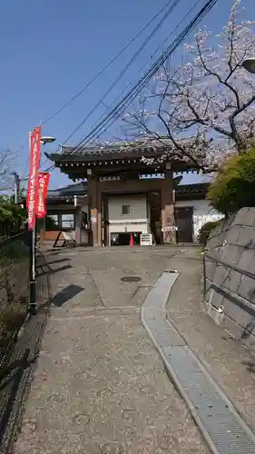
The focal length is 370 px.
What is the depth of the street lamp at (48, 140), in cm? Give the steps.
Edges: (40, 140), (55, 140)
Actual span ≈ 39.2 cm
Apparent span = 55 - 40 = 15 px
Distance from the camera = focal length · actual span / apparent span = 370 · 39.2 / 15 = 966.9 cm
